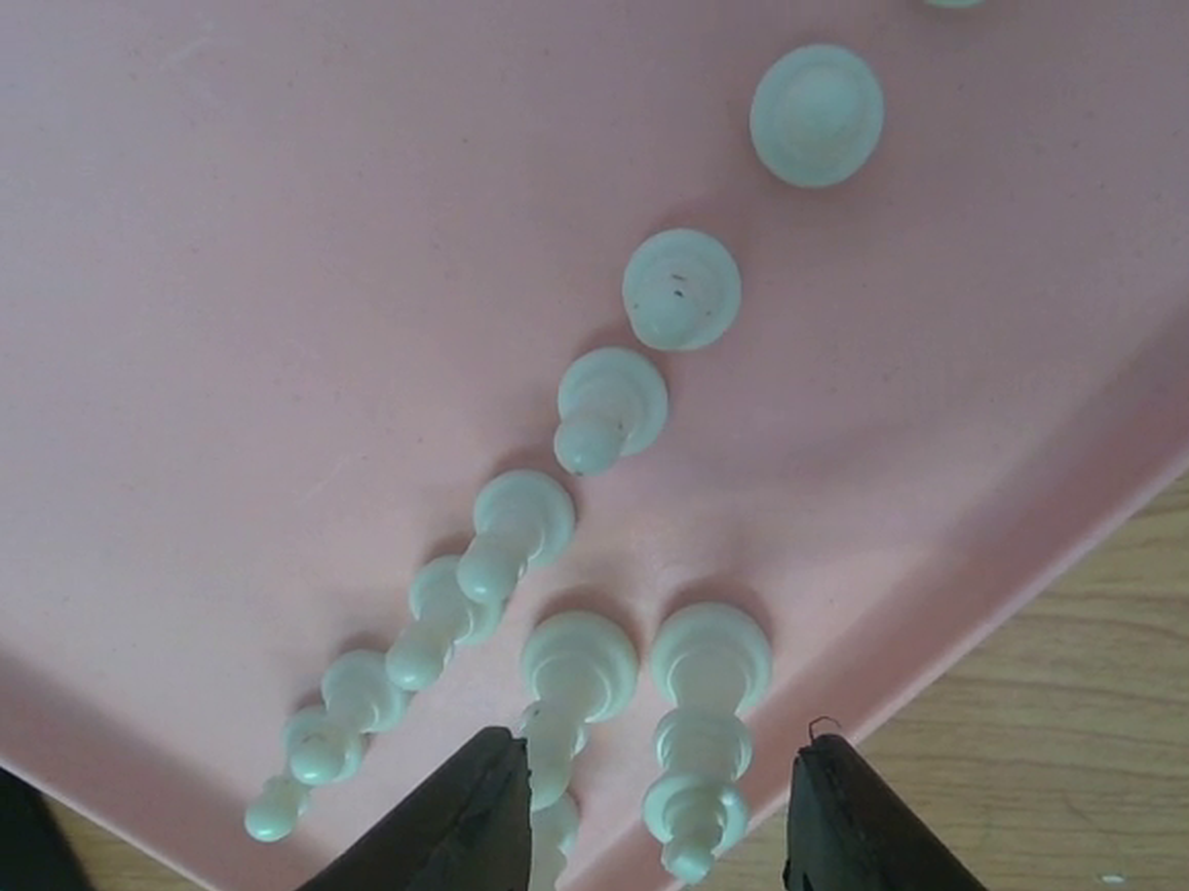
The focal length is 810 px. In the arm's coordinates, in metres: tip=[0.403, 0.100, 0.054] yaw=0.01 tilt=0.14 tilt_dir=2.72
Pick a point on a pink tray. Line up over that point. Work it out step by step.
Pink tray: pixel (317, 245)
Where the gripper would land: (699, 615)
Offset right in the image ~ -0.055 m
Offset up in the image ~ 0.057 m
Image right, in the arm's axes = (cos(yaw), sin(yaw)) = (cos(0.01), sin(0.01)) = (1.000, 0.010)
Image up, in the arm's axes = (-sin(yaw), cos(yaw)) = (-0.010, 1.000)
Move = offset right * image right + offset up * image up = -0.055 * (1.000, 0.010) + 0.057 * (-0.010, 1.000) = (-0.056, 0.056) m
New position = tip + move = (0.403, 0.100) + (-0.056, 0.056) = (0.347, 0.156) m
Distance to move = sqrt((-0.056)**2 + 0.056**2) = 0.079 m
Lined up already (within 0.02 m)? 0.079 >= 0.02, so no
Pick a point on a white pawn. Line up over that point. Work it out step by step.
White pawn: pixel (709, 662)
Where the gripper would land: (699, 615)
Offset right in the image ~ 0.003 m
Offset up in the image ~ -0.008 m
Image right, in the arm's axes = (cos(yaw), sin(yaw)) = (cos(0.01), sin(0.01)) = (1.000, 0.010)
Image up, in the arm's axes = (-sin(yaw), cos(yaw)) = (-0.010, 1.000)
Move = offset right * image right + offset up * image up = 0.003 * (1.000, 0.010) + (-0.008) * (-0.010, 1.000) = (0.003, -0.008) m
New position = tip + move = (0.403, 0.100) + (0.003, -0.008) = (0.406, 0.092) m
Distance to move = sqrt(0.003**2 + (-0.008)**2) = 0.009 m
Lined up already (within 0.02 m)? 0.009 < 0.02, so yes
